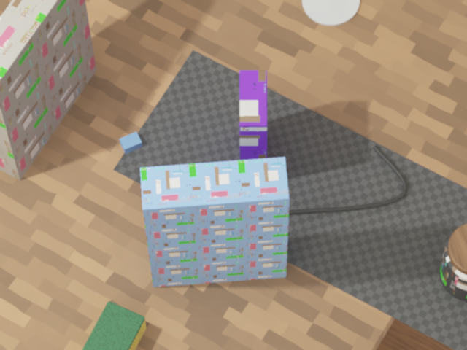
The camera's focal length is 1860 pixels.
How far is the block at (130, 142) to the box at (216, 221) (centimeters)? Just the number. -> 31
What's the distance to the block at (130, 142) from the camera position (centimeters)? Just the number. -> 265
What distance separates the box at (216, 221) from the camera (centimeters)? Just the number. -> 238
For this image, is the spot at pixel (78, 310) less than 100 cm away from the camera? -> no
